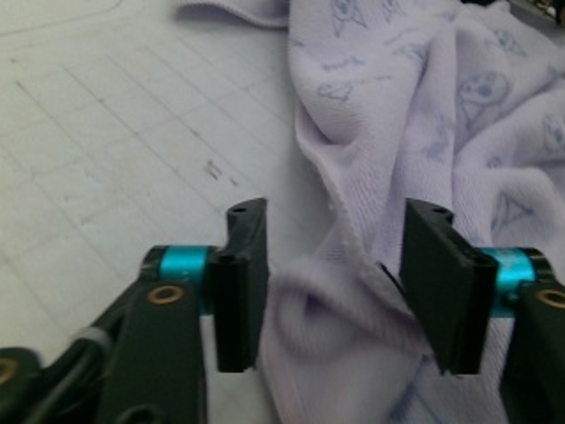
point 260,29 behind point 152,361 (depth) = 17.2 cm.
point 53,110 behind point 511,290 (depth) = 7.8 cm.
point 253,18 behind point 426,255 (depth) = 13.7 cm.
